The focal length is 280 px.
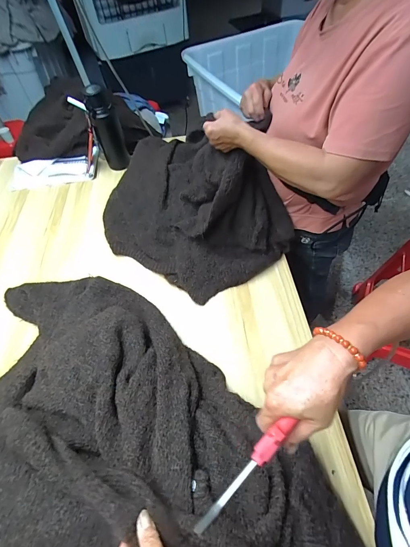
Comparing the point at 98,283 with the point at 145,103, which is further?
the point at 145,103

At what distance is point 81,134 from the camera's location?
968 mm

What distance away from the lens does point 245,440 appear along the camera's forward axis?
41.3 centimetres

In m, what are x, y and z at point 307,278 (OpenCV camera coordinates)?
(0.327, 0.015, 0.905)

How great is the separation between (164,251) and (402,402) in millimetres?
1145

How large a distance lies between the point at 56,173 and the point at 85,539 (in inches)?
39.03

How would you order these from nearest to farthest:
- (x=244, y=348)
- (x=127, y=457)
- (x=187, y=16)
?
(x=127, y=457) < (x=244, y=348) < (x=187, y=16)

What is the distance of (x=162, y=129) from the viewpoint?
1315 millimetres

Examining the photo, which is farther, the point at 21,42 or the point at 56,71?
the point at 56,71

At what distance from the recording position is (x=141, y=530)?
326 mm

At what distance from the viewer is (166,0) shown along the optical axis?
1616 millimetres

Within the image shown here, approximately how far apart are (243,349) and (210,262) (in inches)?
8.36

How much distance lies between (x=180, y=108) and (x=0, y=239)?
83.79 inches

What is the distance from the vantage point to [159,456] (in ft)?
1.33

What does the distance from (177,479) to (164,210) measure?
0.57m

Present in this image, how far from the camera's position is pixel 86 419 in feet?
1.50

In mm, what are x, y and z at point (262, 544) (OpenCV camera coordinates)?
(71, 333, 349)

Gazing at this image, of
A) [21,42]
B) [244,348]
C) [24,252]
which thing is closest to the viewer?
[244,348]

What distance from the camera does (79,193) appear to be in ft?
3.09

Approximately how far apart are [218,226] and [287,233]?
0.616ft

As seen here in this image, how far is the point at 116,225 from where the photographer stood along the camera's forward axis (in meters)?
0.78

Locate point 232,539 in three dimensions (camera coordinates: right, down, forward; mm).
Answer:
(32, 317, 339)

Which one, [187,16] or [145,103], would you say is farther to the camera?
[187,16]
